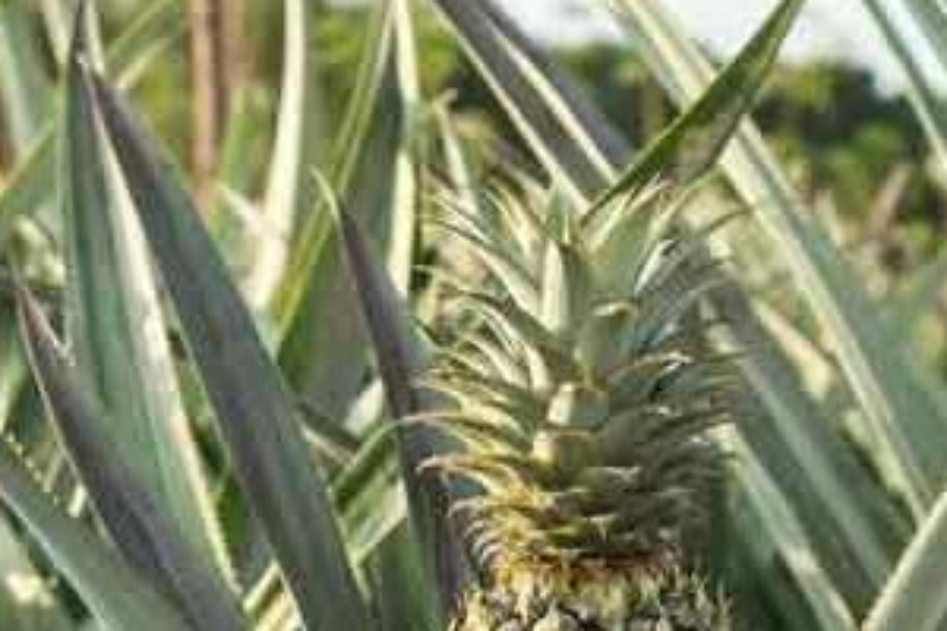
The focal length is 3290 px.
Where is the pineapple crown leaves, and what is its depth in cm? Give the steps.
Location: (579, 370)
Edges: (560, 187), (595, 560)
Size in pixels = sqrt((595 - 560)**2 + (560 - 187)**2) = 375 px
True size ~ 11.6 cm
Depth = focal length * true size / size in pixels = 3290 * 11.6 / 375 = 101.8 cm
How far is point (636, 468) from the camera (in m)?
1.00
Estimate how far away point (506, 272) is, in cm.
102.6
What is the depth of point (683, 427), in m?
1.02
